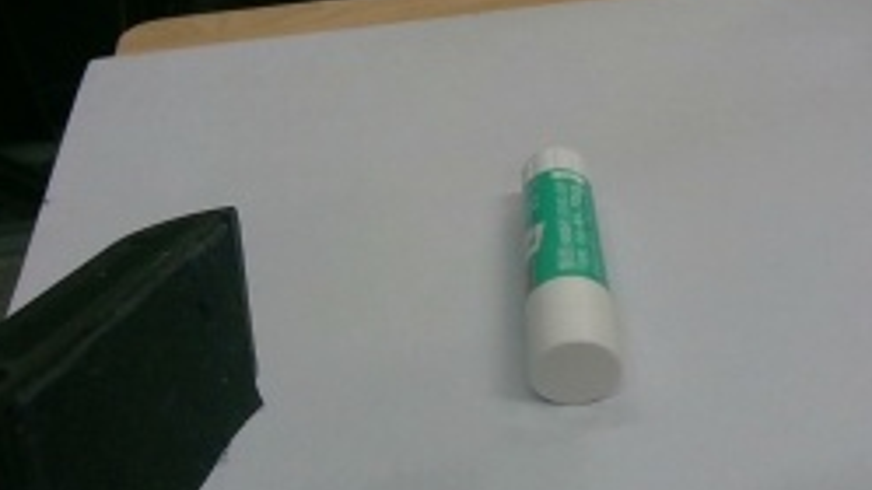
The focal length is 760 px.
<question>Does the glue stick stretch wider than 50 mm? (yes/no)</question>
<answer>no</answer>
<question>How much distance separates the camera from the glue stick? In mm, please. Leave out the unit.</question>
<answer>211</answer>
